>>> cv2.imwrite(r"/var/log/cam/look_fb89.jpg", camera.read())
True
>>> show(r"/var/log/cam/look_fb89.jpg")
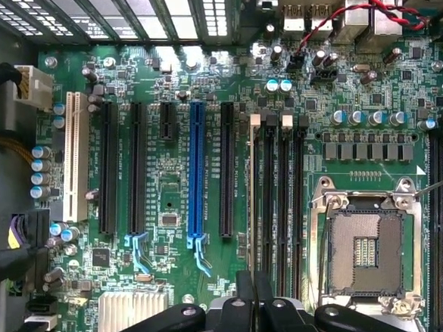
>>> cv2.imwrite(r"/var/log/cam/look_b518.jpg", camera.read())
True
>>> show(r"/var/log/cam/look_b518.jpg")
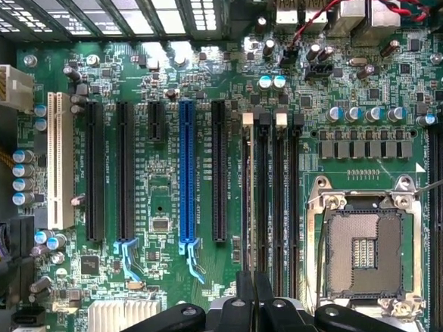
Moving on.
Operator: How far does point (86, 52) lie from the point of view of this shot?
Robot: around 8 in
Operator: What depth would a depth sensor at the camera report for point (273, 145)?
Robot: around 8 in
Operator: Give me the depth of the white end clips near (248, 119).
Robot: around 7 in
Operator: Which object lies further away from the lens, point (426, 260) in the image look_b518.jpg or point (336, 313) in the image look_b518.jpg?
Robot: point (426, 260) in the image look_b518.jpg
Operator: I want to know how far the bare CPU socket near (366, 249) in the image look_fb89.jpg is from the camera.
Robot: around 8 in
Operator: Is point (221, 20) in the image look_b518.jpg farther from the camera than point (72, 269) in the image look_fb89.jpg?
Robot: nope
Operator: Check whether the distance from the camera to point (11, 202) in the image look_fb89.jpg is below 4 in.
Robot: nope
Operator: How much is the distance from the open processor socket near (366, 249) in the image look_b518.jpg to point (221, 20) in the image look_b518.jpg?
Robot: around 7 in
